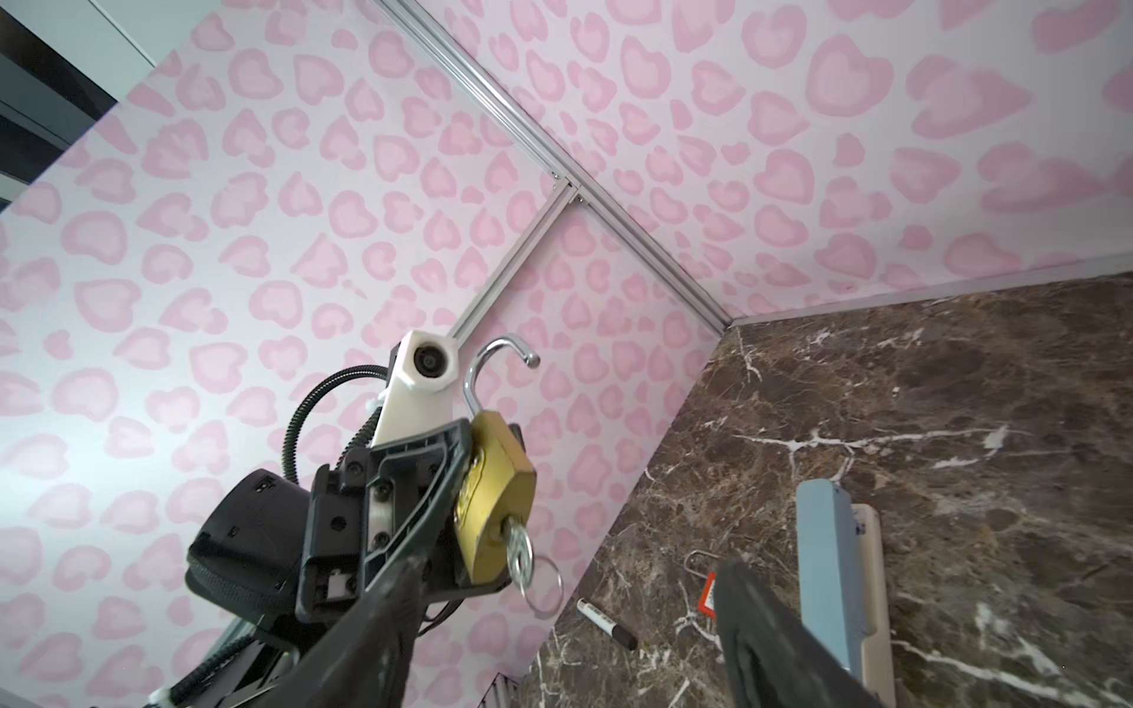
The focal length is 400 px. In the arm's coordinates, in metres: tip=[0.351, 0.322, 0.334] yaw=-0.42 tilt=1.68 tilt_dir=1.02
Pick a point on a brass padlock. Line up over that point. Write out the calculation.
Brass padlock: at (497, 490)
Spot straight below the gripper: below the image
Offset right in the image ≈ -0.020 m
Offset up in the image ≈ 0.046 m
Image right, in the arm's axes = (cos(yaw), sin(yaw)) = (cos(-0.42), sin(-0.42)) = (0.913, -0.408)
Image up, in the arm's axes = (-sin(yaw), cos(yaw)) = (0.408, 0.913)
Move = offset right × image right + offset up × image up = -0.020 × (0.913, -0.408) + 0.046 × (0.408, 0.913) = (0.001, 0.050) m
Goal = tip + move = (0.351, 0.322) + (0.001, 0.050) = (0.352, 0.372) m
Length of the move = √(0.001² + 0.050²) = 0.050 m
Already lined up (within 0.02 m)? 0.050 ≥ 0.02, so no
